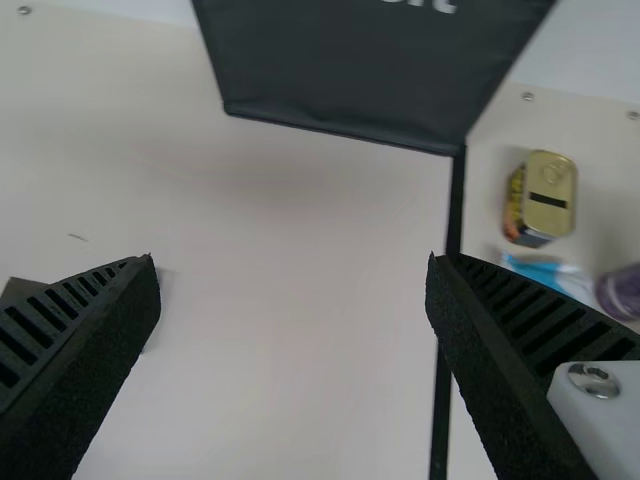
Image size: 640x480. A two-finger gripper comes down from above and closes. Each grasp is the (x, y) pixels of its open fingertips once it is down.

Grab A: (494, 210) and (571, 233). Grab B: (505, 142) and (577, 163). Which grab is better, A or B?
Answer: A

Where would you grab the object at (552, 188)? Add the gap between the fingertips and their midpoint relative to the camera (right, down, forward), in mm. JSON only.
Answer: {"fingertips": [[495, 211], [570, 236]], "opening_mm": 86, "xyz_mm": [237, -18, 437]}

